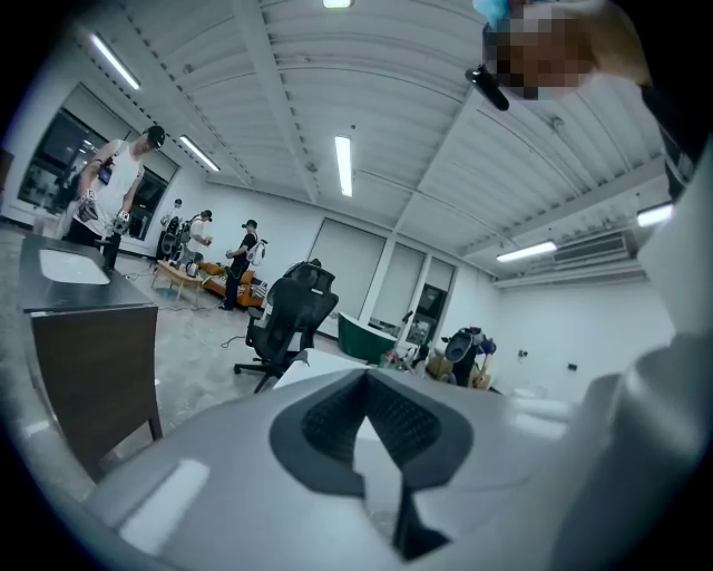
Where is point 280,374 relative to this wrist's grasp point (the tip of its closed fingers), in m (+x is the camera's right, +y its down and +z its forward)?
(-0.717, 0.739, 1.201)

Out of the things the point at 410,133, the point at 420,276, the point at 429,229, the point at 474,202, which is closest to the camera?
the point at 410,133

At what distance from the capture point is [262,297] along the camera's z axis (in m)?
3.253

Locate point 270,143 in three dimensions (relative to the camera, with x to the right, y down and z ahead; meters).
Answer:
(-1.426, -2.265, 2.004)

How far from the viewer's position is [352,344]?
2758 mm

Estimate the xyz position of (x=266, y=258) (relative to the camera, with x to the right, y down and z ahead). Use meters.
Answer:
(-2.097, -0.615, 3.478)

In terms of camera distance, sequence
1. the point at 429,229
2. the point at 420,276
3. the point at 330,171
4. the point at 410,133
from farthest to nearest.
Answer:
the point at 420,276, the point at 429,229, the point at 330,171, the point at 410,133

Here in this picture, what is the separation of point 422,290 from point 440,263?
0.810m

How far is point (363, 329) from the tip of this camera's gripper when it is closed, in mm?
2719

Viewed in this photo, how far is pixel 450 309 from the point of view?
11.605 ft

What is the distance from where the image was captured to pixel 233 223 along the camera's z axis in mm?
3425

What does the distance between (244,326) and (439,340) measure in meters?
3.817

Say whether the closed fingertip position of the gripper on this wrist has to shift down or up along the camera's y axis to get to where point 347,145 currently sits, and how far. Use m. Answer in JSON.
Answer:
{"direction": "up", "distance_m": 1.564}

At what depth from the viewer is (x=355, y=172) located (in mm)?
2303

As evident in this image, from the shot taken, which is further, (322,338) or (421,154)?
(322,338)

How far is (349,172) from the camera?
1.944 meters

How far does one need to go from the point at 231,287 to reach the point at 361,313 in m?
2.542

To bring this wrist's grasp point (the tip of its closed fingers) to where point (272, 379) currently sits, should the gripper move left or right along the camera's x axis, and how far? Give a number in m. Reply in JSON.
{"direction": "left", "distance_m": 0.823}

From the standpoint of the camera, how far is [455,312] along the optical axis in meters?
3.535

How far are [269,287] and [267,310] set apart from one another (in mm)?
763

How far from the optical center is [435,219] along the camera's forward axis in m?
2.816

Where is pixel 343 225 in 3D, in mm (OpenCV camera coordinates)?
(-366, -1356, 3677)

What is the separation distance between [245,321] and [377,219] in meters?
3.163

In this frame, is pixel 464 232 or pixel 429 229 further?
pixel 429 229

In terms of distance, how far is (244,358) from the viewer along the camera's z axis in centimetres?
146.8

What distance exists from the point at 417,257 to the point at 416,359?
226.0 cm

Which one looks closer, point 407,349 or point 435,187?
point 435,187
